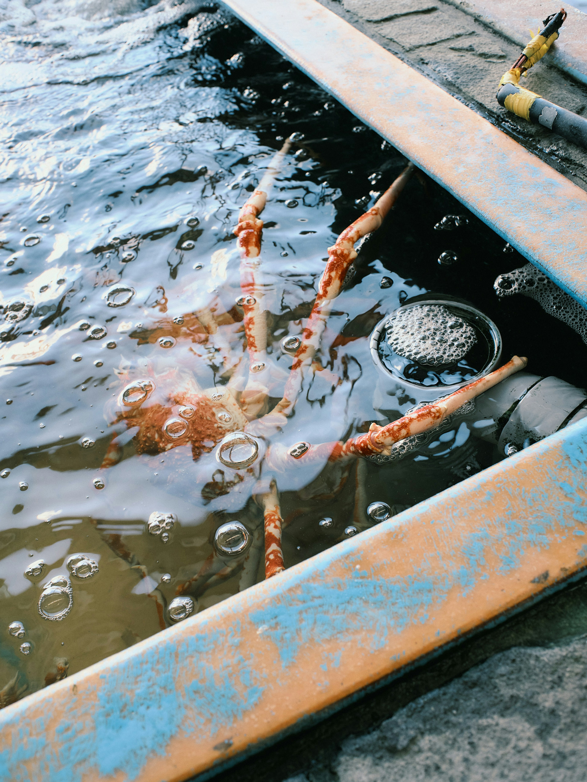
Question: Which of these two is further from the camera: the submerged crab at [251, 394], point [141, 337]? Use a full sentence.
Answer: Seen from the camera, of the submerged crab at [251, 394] and point [141, 337] the further one is point [141, 337].

Question: Find the distance between point [472, 460] and the camera. In centimeters, please. A rough figure will do. Tell me briefly.
Answer: The camera sees point [472, 460] at a depth of 61 cm.

Question: I'd like the distance from the camera to point [40, 434]. In centimeters, please. A rough figure will do. Tell me briefly.
Answer: Point [40, 434] is at a depth of 67 cm.

Question: Can you tell how far point [331, 69] is from the camera? In centimeters, please. A rough figure will do. Tell me briefly.
Answer: Looking through the camera, point [331, 69] is about 86 cm away.

Question: From the submerged crab at [251, 394], how far is point [472, 460]? In centimeters, please. A rough figure will do. Use a full sentence.
Answer: The estimated distance from point [472, 460] to the submerged crab at [251, 394] is 24 cm.

